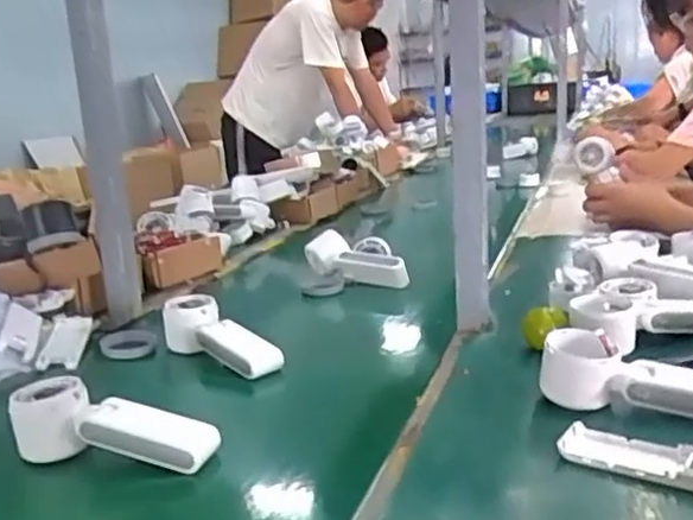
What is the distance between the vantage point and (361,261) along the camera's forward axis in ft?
3.465

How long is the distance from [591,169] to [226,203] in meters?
0.646

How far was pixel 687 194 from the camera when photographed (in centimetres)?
124.3

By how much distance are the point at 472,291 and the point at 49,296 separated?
1.629 feet

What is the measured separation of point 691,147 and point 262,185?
37.43 inches

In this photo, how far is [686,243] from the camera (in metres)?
0.922

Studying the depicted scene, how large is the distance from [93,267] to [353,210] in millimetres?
786

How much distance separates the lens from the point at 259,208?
1.394 metres

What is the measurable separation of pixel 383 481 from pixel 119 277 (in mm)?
557

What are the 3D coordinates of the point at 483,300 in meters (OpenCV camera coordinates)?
(0.148, 0.044, 0.802)

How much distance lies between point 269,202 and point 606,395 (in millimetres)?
974

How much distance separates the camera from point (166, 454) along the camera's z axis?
0.566 metres

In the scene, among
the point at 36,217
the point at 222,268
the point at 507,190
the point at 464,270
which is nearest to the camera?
the point at 464,270

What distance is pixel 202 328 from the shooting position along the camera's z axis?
0.804 metres

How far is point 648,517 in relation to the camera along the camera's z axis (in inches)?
18.15

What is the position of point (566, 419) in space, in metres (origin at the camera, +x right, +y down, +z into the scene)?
(0.172, 0.125, 0.580)

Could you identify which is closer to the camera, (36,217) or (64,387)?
(64,387)

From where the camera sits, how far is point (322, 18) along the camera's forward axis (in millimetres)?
2816

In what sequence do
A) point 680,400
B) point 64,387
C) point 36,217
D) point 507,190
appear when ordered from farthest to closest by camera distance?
point 507,190, point 36,217, point 64,387, point 680,400

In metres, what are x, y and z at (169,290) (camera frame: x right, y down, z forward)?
(-0.253, 0.043, 1.063)

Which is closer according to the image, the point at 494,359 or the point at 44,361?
the point at 494,359

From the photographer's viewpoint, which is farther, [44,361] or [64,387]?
[44,361]

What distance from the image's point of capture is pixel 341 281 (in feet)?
3.545
